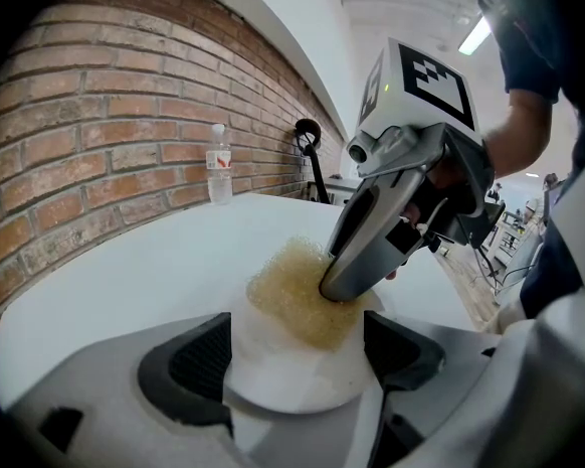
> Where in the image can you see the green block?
There isn't a green block in this view.
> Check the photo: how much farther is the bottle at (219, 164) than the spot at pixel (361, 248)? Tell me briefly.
275 millimetres.
